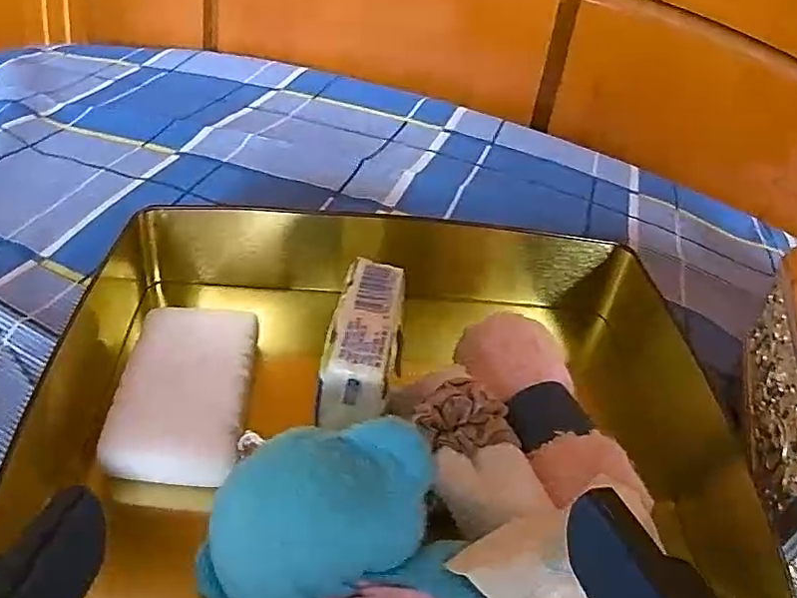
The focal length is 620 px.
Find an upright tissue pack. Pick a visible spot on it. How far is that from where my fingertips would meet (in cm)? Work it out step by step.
Where the fingertips would meet: at (332, 477), depth ≈ 13.1 cm
Upright tissue pack: at (363, 359), depth ≈ 22.7 cm
Ahead = object depth − fingertip depth = 22.7 − 13.1 = 9.6 cm
Right of the fingertips ≈ 1.1 cm
Down from the fingertips ≈ -1.9 cm
Distance = √(ahead² + right² + down²) = √(9.6² + 1.1² + (-1.9)²) = 9.8 cm
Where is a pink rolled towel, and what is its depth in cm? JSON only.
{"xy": [541, 409], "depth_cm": 24.4}
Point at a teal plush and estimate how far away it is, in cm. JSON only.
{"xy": [331, 509], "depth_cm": 17.4}
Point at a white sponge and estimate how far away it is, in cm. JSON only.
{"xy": [182, 399], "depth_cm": 24.9}
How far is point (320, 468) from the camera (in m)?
0.178
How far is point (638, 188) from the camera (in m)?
0.482
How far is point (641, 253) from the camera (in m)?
0.404
